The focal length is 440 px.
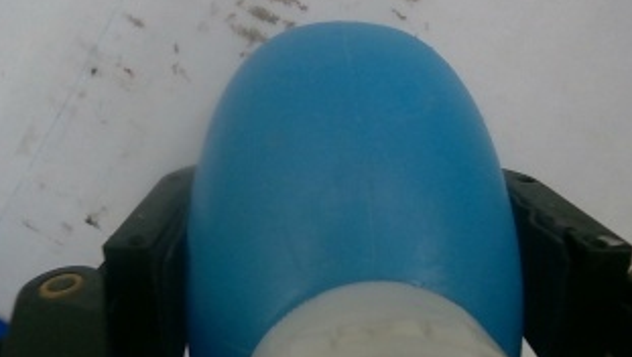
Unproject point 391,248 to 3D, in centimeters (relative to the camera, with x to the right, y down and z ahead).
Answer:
(1.2, 1.1, 6.9)

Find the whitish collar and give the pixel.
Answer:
(385, 347)

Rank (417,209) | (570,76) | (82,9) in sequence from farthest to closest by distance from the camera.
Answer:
1. (570,76)
2. (82,9)
3. (417,209)

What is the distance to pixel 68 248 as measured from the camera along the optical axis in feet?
0.741

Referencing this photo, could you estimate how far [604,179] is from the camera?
0.236 metres

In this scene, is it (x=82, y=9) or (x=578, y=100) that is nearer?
(x=82, y=9)

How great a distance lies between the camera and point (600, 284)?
0.242ft

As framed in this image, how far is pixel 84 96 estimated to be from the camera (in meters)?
0.211

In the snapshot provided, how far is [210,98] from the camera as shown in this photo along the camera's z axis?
0.215 m

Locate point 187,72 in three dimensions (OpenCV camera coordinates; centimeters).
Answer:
(-6.3, -5.2, 21.2)

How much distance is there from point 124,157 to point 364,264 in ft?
0.604

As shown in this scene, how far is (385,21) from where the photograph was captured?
0.212 m

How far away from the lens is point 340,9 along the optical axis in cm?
21.0

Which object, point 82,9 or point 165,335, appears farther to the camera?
point 82,9

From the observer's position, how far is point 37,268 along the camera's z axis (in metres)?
0.227

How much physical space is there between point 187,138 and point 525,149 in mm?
172

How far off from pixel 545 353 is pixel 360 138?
5.1 cm

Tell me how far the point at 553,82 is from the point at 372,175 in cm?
19.1
